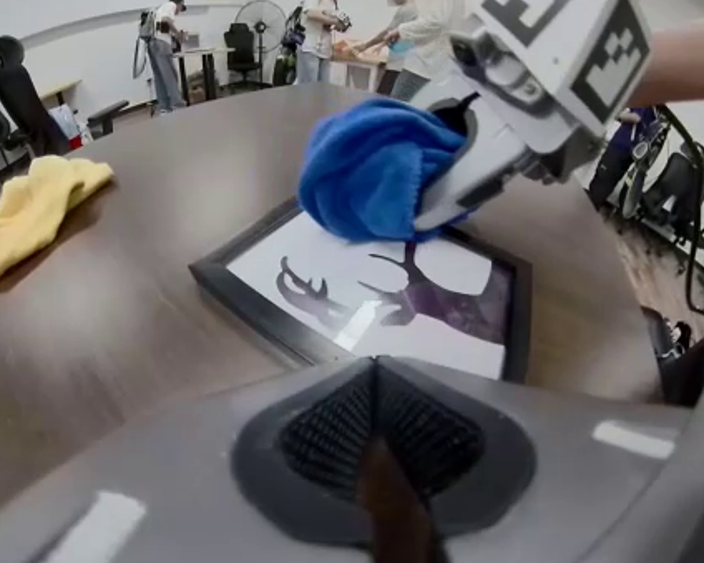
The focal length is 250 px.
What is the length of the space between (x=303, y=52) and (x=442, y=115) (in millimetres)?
2244

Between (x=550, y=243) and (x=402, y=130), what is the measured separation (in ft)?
0.727

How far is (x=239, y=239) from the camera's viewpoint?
0.557 ft

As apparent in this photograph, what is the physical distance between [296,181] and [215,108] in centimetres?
37.1

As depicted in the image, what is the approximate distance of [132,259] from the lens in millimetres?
155

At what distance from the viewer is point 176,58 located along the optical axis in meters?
1.993

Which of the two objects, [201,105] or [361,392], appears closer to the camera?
[361,392]

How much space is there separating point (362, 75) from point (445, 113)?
3284 millimetres

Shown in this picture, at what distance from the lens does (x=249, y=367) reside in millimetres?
125

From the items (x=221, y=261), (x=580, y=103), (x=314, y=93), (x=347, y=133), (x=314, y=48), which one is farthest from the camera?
(x=314, y=48)

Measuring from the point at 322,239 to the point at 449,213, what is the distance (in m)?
0.091

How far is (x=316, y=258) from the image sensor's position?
0.167 metres

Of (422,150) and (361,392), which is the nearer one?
(361,392)

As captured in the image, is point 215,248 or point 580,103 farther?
point 215,248

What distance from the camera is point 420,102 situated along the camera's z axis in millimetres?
149

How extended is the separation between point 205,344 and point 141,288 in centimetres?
6.8

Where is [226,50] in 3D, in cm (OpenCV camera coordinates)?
(-189.2, -322.3, 245.9)

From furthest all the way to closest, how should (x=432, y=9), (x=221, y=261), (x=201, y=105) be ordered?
(x=432, y=9)
(x=201, y=105)
(x=221, y=261)

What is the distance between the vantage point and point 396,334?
0.450 feet

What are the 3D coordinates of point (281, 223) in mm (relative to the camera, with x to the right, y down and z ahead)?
(-55, -44, 186)

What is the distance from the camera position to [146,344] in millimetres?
122

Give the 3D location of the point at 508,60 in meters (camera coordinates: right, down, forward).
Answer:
(0.083, -0.113, 0.085)

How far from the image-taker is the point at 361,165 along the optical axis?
0.135 m
